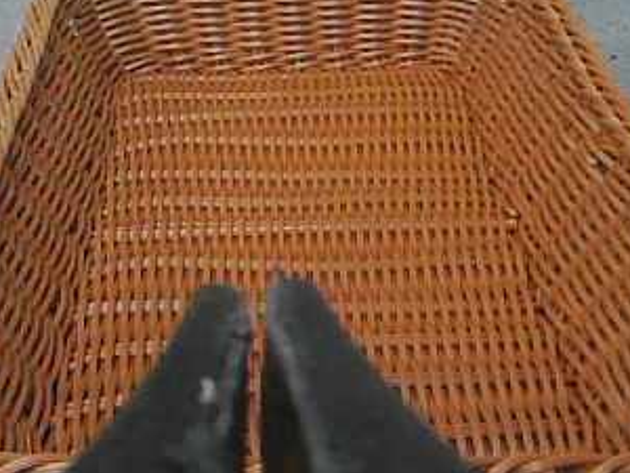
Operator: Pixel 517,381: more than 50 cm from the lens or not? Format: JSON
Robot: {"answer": false}
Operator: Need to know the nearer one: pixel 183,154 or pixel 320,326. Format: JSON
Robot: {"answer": "pixel 320,326"}
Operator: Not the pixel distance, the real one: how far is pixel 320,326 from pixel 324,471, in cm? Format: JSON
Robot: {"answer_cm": 2.6}
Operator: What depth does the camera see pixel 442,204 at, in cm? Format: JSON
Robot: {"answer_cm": 43.4}
